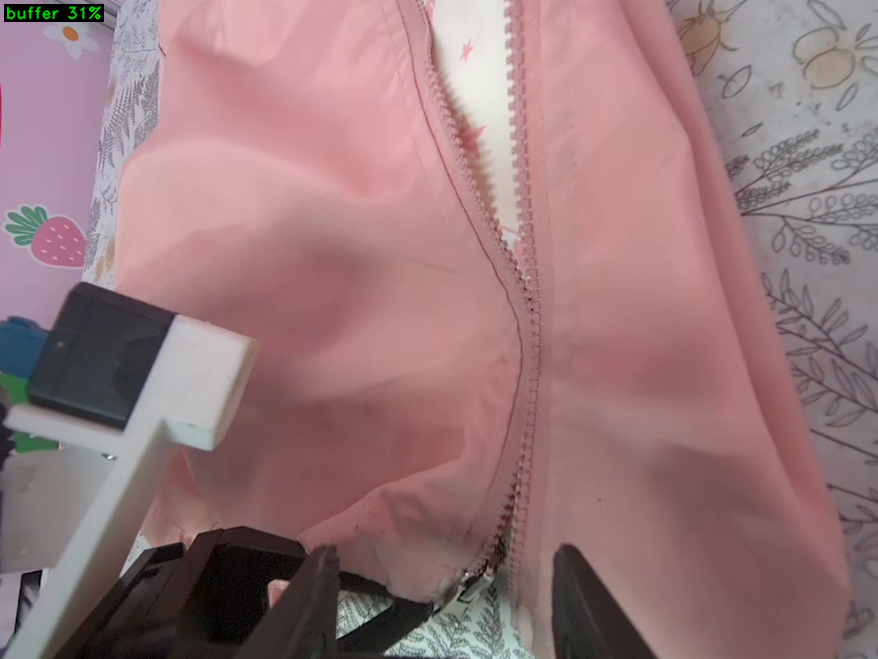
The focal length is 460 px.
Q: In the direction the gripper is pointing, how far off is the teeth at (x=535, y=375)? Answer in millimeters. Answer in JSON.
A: {"value_mm": 57}
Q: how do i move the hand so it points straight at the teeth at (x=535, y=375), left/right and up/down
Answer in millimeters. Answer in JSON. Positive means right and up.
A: {"right_mm": 30, "up_mm": 8}
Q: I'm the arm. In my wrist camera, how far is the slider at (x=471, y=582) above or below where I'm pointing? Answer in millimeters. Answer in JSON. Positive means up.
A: {"up_mm": -73}
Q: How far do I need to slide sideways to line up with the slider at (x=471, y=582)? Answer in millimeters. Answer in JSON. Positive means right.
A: {"right_mm": 12}
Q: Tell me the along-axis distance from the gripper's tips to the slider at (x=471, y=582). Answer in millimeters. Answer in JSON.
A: {"value_mm": 48}
